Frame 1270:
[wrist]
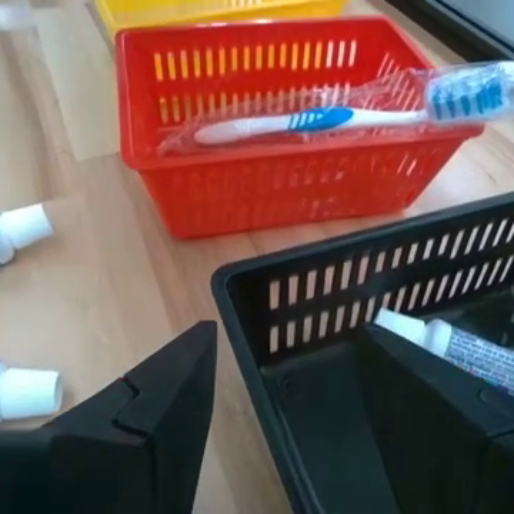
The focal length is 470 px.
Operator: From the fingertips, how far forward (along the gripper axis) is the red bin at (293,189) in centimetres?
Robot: 10.5cm along the approach axis.
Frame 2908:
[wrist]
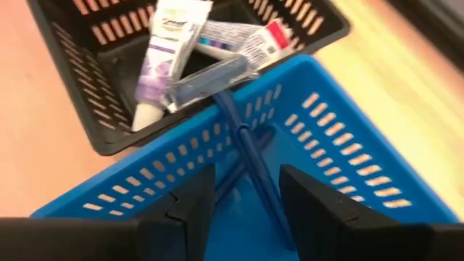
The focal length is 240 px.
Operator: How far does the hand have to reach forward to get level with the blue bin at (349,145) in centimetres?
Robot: The blue bin at (349,145) is 2.5cm ahead.
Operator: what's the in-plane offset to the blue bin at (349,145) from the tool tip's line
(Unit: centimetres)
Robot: 5.6cm to the right and 0.2cm up.
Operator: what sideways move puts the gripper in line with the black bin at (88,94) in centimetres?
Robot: For the black bin at (88,94): 8.4cm to the left.
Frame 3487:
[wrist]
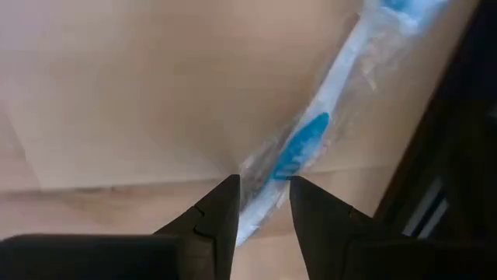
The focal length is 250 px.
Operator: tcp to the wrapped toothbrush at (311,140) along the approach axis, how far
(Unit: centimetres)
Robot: 0.7cm ahead.
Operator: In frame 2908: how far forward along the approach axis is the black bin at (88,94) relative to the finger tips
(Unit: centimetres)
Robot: About 2.4cm, forward only.
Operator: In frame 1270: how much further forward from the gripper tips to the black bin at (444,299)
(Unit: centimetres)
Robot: It's 8.1cm.
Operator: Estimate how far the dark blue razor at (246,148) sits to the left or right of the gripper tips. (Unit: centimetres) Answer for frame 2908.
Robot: Looks like 0.3cm to the left.
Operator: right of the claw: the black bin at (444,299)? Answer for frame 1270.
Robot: Yes
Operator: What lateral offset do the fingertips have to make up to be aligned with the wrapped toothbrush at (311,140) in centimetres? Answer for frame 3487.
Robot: Roughly 1.7cm to the right for the wrapped toothbrush at (311,140).
